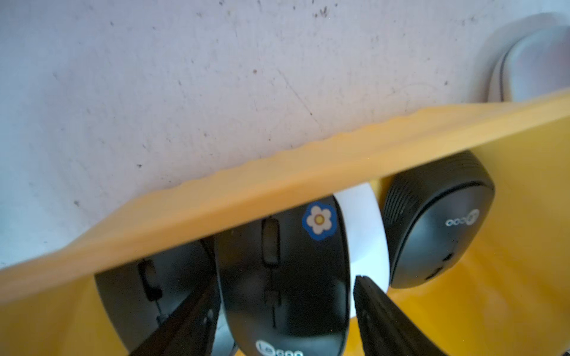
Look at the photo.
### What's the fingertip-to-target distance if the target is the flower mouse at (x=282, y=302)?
~0.6 in

